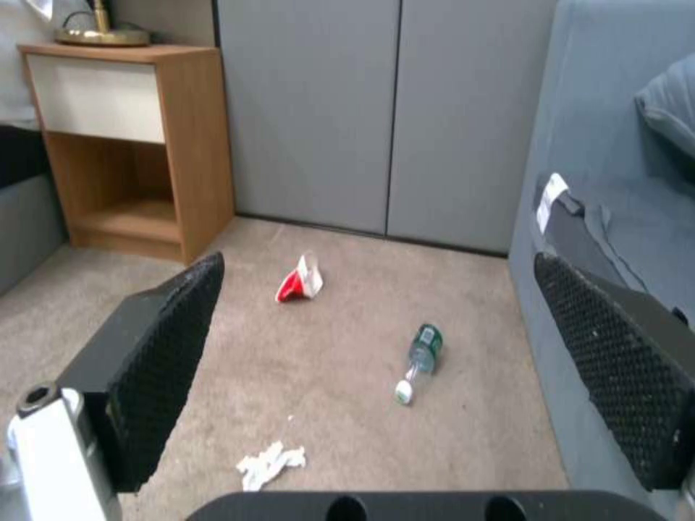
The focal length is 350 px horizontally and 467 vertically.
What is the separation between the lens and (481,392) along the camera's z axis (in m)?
0.711

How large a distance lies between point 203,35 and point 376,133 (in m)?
0.600

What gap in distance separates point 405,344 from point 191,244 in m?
0.679

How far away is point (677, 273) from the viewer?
0.446 metres

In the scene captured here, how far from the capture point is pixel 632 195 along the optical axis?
26.65 inches

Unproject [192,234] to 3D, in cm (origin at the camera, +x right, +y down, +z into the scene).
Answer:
(-46.6, -6.2, 106.7)

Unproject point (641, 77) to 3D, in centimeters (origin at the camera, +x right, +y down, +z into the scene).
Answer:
(63.9, -29.9, 76.1)

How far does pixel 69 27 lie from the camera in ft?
3.391

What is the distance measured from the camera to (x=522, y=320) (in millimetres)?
901

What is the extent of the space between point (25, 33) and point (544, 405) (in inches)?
55.45

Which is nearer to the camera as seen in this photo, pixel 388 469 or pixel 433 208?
pixel 388 469

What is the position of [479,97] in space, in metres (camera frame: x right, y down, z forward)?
(0.375, -0.349, 0.998)

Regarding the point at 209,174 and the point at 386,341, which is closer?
the point at 386,341

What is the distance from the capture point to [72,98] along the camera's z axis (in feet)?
3.030

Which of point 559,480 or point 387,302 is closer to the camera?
point 559,480

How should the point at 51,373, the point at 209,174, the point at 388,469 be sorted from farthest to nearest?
the point at 209,174, the point at 51,373, the point at 388,469

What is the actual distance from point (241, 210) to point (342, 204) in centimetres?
38.5

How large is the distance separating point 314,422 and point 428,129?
2.401 ft

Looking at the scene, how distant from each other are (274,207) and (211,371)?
629 millimetres

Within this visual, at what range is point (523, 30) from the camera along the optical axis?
91.7 centimetres

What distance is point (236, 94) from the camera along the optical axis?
1166 mm

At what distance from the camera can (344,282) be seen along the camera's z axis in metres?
1.004

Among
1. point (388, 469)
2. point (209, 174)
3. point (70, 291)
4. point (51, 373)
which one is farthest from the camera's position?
point (209, 174)
